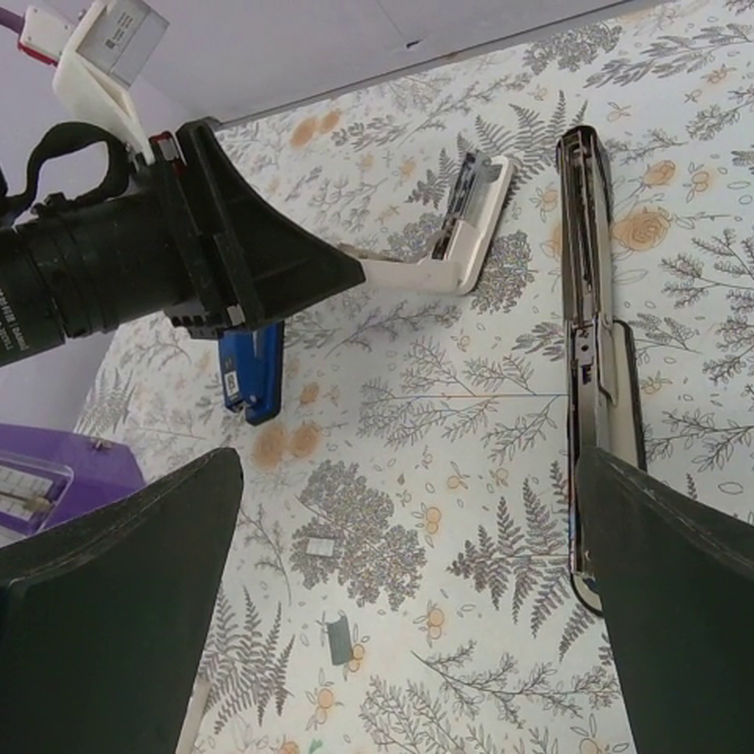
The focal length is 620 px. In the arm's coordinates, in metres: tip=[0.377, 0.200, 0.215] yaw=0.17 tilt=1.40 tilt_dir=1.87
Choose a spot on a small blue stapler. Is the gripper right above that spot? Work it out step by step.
Small blue stapler: pixel (250, 357)
Going straight down, the gripper lands at: (661, 584)
Gap right in the picture ≈ -0.285 m
Gap up in the picture ≈ 0.205 m
Picture right, in the arm's axes = (cos(yaw), sin(yaw)) = (cos(0.17), sin(0.17)) = (0.986, 0.169)
Picture up, in the arm's axes = (-sin(yaw), cos(yaw)) = (-0.169, 0.986)
Move = gap right × picture right + gap up × picture up = -0.285 × (0.986, 0.169) + 0.205 × (-0.169, 0.986) = (-0.316, 0.154) m
New position = tip + move = (0.377, 0.200) + (-0.316, 0.154) = (0.061, 0.354) m
Distance to move = √((-0.316)² + 0.154²) = 0.352 m
Lined up (within 0.02 m)? 0.352 ≥ 0.02, so no
